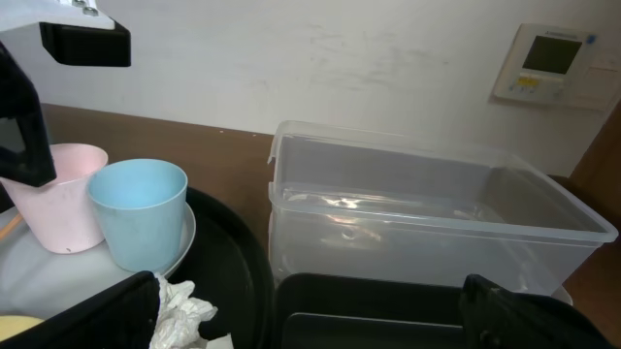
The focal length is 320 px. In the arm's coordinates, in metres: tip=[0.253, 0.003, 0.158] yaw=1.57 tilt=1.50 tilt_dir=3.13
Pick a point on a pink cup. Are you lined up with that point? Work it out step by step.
Pink cup: at (52, 205)
Spot straight below the gripper: below the picture
Offset right in the picture ≈ -0.197 m
Offset up in the picture ≈ 0.142 m
Picture right, in the arm's axes = (cos(yaw), sin(yaw)) = (cos(1.57), sin(1.57)) = (0.001, 1.000)
Picture up, in the arm's axes = (-sin(yaw), cos(yaw)) = (-1.000, 0.001)
Move = offset right · picture right + offset up · picture up = -0.197 · (0.001, 1.000) + 0.142 · (-1.000, 0.001) = (-0.142, -0.197) m
New position = tip + move = (0.253, 0.003) + (-0.142, -0.197) = (0.111, -0.194) m
Length of the move = √((-0.142)² + (-0.197)²) = 0.243 m
Lined up (within 0.02 m)? 0.243 ≥ 0.02, so no
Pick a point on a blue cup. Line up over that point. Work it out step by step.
Blue cup: at (139, 187)
Spot straight below the gripper: below the picture
Offset right in the picture ≈ -0.149 m
Offset up in the picture ≈ 0.188 m
Picture right, in the arm's axes = (cos(yaw), sin(yaw)) = (cos(1.57), sin(1.57)) = (0.001, 1.000)
Picture up, in the arm's axes = (-sin(yaw), cos(yaw)) = (-1.000, 0.001)
Move = offset right · picture right + offset up · picture up = -0.149 · (0.001, 1.000) + 0.188 · (-1.000, 0.001) = (-0.188, -0.149) m
New position = tip + move = (0.253, 0.003) + (-0.188, -0.149) = (0.065, -0.146) m
Length of the move = √((-0.188)² + (-0.149)²) = 0.240 m
Already lined up (within 0.02 m)? 0.240 ≥ 0.02, so no
